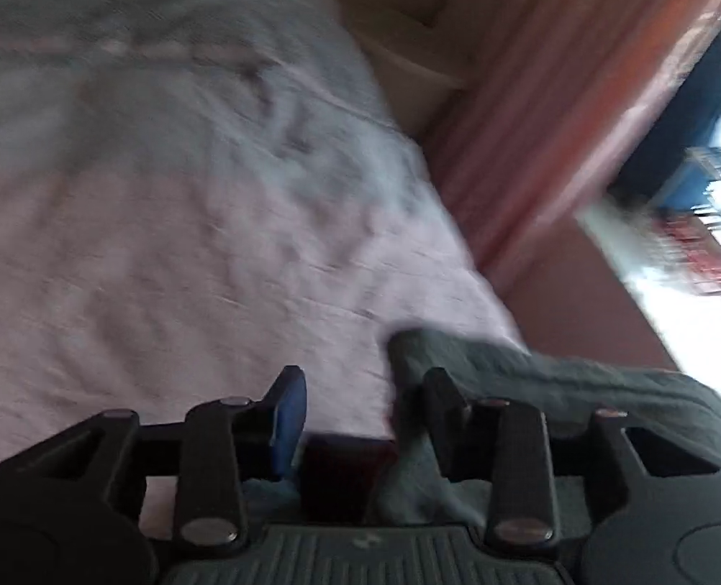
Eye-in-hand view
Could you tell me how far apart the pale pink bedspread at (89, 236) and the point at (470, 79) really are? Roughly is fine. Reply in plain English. The Euclidean distance from the pale pink bedspread at (89, 236) to the point at (470, 79) measures 114cm.
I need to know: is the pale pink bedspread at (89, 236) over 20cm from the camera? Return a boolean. True
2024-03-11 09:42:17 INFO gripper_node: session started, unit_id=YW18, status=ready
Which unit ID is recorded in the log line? The unit ID is YW18.
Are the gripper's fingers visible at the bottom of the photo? Yes, they are visible.
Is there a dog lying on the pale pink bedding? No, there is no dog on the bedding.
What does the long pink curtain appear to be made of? It appears to be made of fabric.
